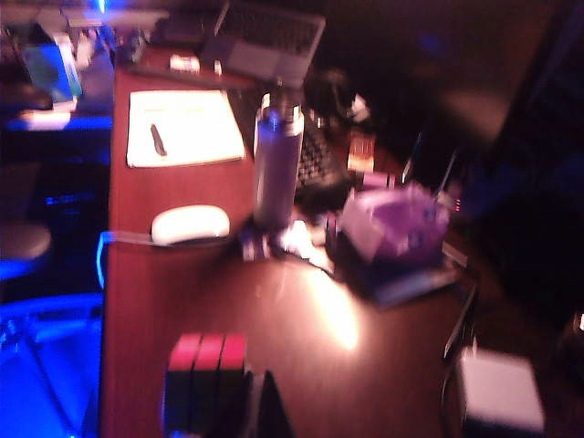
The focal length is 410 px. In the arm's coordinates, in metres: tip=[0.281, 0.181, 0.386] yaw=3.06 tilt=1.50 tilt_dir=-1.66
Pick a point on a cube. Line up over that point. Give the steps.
Cube: pixel (205, 382)
Where the gripper would land: below the image
Offset right in the image ≈ -0.037 m
Offset up in the image ≈ 0.123 m
Image right, in the arm's axes = (cos(yaw), sin(yaw)) = (cos(3.06), sin(3.06)) = (-0.997, 0.082)
Image up, in the arm's axes = (-sin(yaw), cos(yaw)) = (-0.082, -0.997)
Move = offset right * image right + offset up * image up = -0.037 * (-0.997, 0.082) + 0.123 * (-0.082, -0.997) = (0.027, -0.126) m
New position = tip + move = (0.281, 0.181) + (0.027, -0.126) = (0.308, 0.055) m
Length of the move = sqrt(0.027^2 + (-0.126)^2) = 0.129 m
Lined up before the move (within 0.02 m)? 0.129 >= 0.02, so no
